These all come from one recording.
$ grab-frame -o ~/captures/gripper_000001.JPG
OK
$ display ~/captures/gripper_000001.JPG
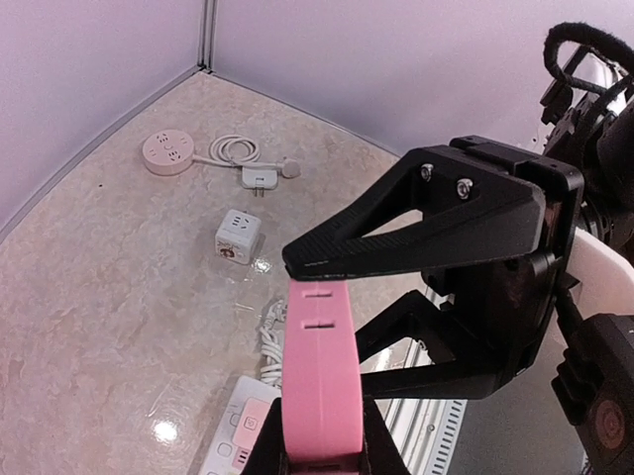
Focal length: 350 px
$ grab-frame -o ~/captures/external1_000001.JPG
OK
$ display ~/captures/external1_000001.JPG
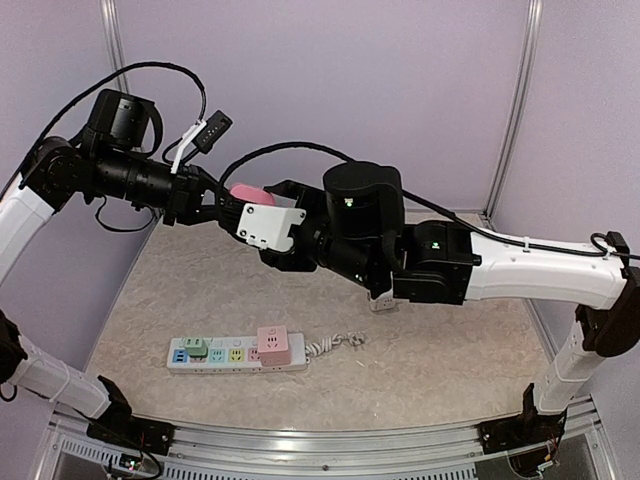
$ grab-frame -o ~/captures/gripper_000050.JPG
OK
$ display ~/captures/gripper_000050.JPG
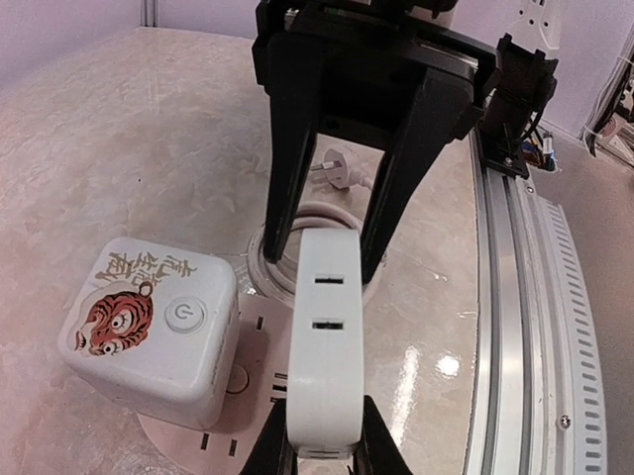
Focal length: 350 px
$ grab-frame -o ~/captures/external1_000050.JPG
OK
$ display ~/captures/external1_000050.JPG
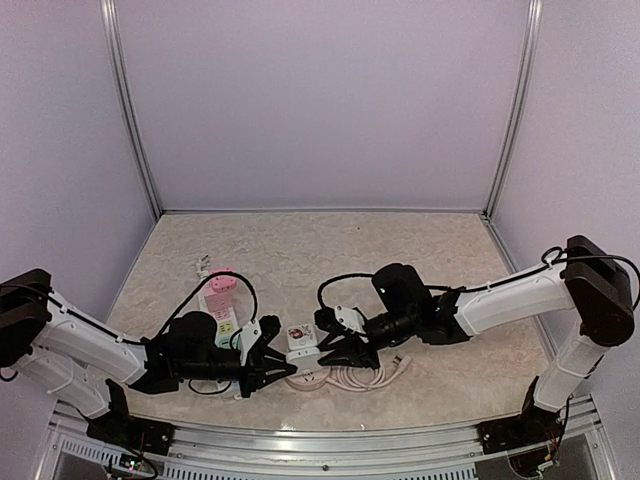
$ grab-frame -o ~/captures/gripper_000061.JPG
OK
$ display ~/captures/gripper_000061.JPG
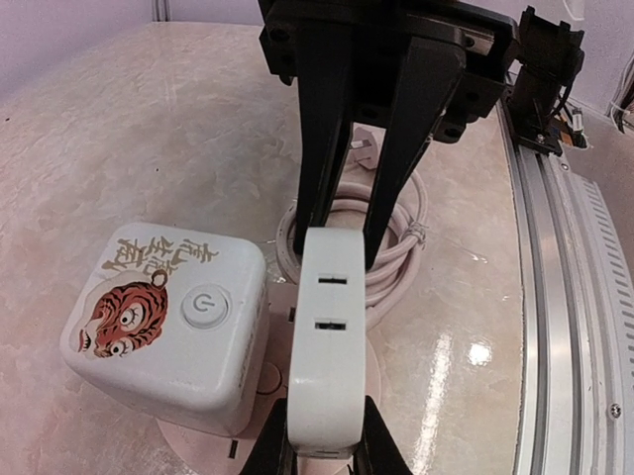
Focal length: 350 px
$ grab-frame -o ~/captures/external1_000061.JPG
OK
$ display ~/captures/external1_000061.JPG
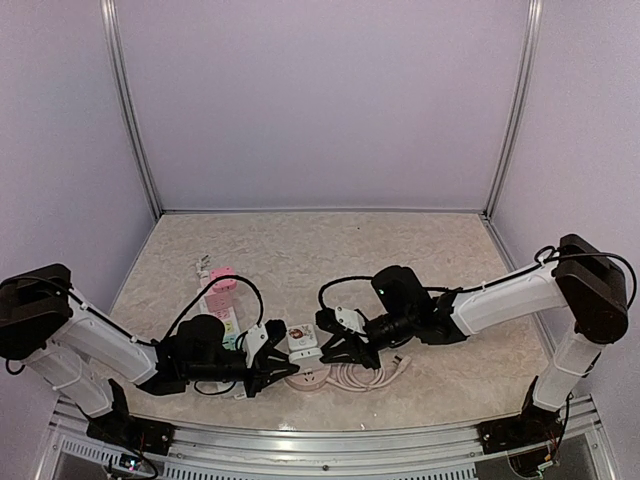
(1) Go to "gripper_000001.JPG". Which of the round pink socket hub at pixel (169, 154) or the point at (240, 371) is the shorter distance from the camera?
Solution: the point at (240, 371)
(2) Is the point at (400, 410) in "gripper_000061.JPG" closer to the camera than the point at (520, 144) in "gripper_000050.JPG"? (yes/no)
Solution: yes
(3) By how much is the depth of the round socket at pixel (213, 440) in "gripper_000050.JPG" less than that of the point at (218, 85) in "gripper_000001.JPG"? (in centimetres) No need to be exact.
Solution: 66 cm
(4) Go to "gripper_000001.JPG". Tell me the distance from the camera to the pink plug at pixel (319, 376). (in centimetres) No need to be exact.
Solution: 7 cm
